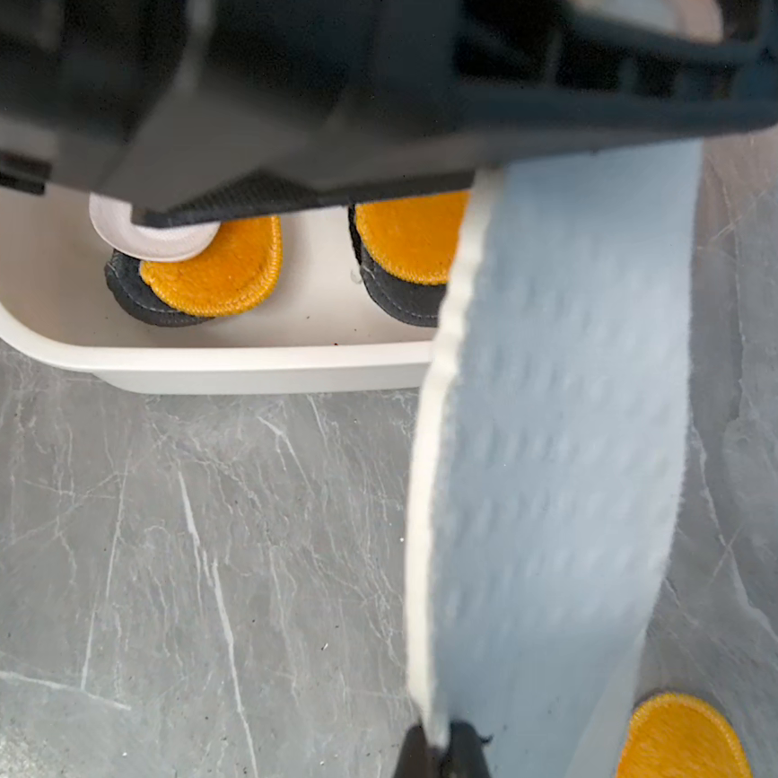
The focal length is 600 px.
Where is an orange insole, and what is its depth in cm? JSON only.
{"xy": [223, 282], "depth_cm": 26.9}
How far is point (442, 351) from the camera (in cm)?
8.2
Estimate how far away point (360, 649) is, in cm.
25.8
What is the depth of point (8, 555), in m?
0.256
